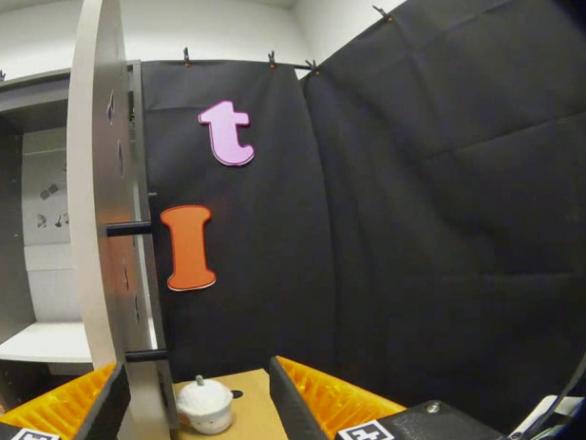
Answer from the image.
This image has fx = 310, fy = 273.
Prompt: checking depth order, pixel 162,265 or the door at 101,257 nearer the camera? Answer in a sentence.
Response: Of pixel 162,265 and the door at 101,257, the shallower in depth is the door at 101,257.

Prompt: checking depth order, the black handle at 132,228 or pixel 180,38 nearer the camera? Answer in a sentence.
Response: Of the black handle at 132,228 and pixel 180,38, the shallower in depth is the black handle at 132,228.

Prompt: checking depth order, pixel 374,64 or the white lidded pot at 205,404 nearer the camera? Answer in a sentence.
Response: Of pixel 374,64 and the white lidded pot at 205,404, the shallower in depth is the white lidded pot at 205,404.

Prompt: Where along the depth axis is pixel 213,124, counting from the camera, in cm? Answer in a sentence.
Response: From where the picture was taken, pixel 213,124 is about 93.5 cm away.

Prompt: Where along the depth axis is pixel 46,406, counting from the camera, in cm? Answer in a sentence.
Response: Looking through the camera, pixel 46,406 is about 6.3 cm away.

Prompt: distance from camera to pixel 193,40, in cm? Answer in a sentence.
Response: Looking through the camera, pixel 193,40 is about 112.6 cm away.

